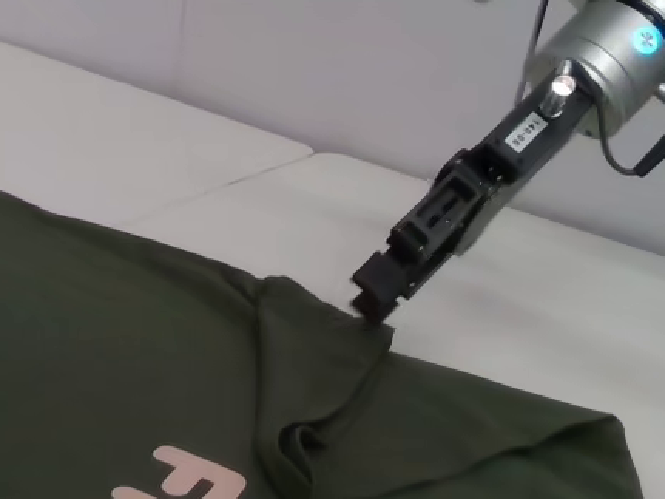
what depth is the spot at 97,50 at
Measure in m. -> 1.046 m
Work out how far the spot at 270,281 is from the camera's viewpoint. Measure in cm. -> 59.5 cm
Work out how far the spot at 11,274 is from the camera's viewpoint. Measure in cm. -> 56.5 cm
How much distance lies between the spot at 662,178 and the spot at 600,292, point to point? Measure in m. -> 0.162 m
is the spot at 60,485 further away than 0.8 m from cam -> No
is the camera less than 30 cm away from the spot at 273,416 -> No
